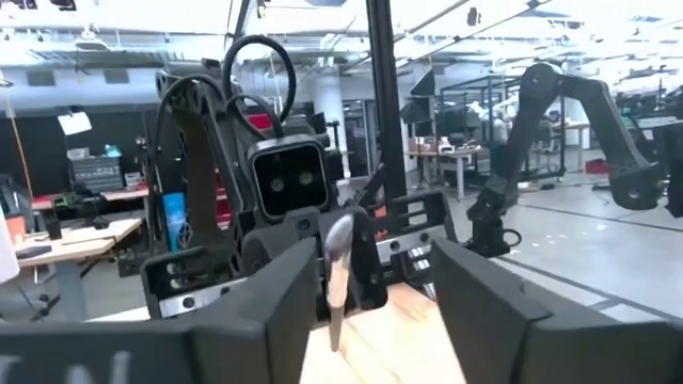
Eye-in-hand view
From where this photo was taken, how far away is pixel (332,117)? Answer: 4.40 meters
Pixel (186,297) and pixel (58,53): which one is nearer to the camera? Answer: Pixel (186,297)
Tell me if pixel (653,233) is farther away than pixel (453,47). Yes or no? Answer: No
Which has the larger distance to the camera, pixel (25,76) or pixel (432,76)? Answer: Pixel (432,76)
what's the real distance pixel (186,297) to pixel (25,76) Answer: 4.78 meters
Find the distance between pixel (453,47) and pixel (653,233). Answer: 3.15 meters
